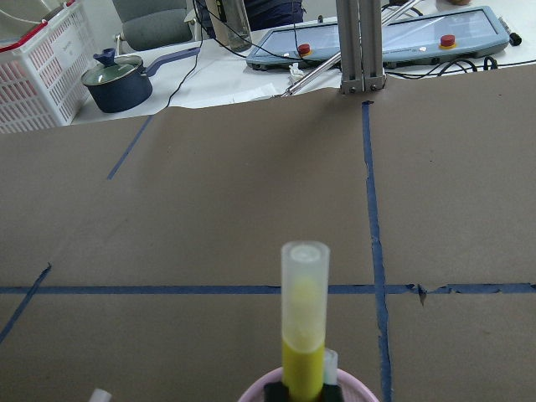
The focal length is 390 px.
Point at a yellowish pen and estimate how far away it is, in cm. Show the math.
Pixel: (304, 259)
Edge pixels: (282, 321), (325, 321)
Apparent size = 325 - 282 = 43 px
Physical size ~ 1.6 cm
Distance from the camera = focal length * physical size / apparent size = 390 * 1.6 / 43 = 14.5 cm
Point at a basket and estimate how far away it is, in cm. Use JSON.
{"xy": [43, 94], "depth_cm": 93.2}
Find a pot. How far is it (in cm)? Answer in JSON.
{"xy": [118, 83], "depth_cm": 98.6}
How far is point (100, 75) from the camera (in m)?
1.008
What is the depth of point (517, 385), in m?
0.280
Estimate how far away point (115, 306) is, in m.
0.419
